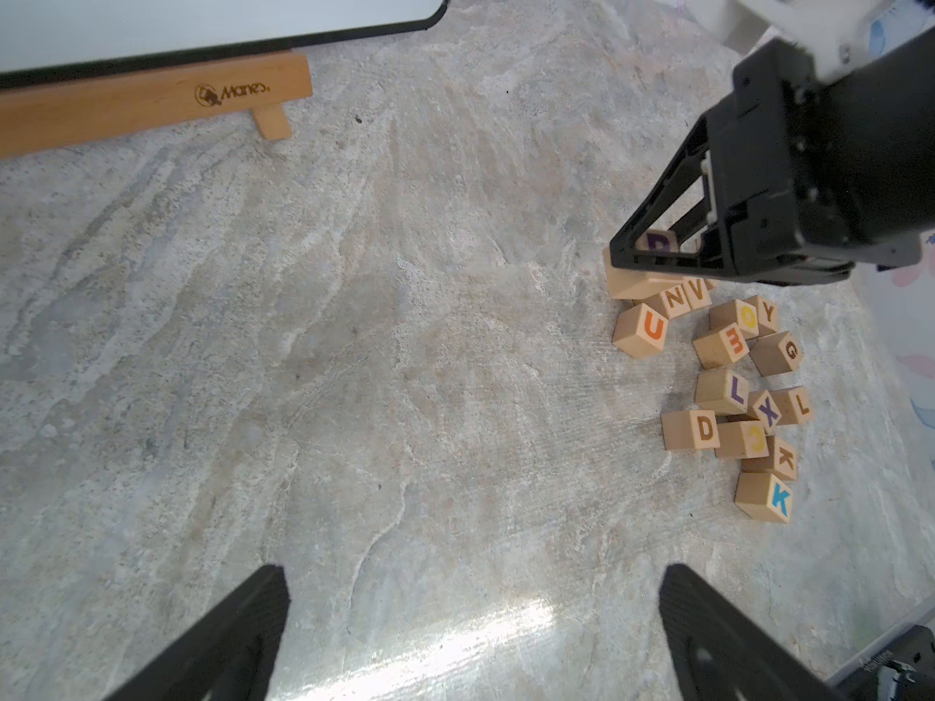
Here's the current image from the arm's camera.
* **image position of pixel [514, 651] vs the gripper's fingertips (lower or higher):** Lower.
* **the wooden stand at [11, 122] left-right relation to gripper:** Left.
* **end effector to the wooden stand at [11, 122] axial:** 12.8 cm.
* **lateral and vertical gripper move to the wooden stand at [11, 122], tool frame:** 19.6 cm left / 9.6 cm up.
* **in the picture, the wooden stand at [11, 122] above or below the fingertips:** Above.
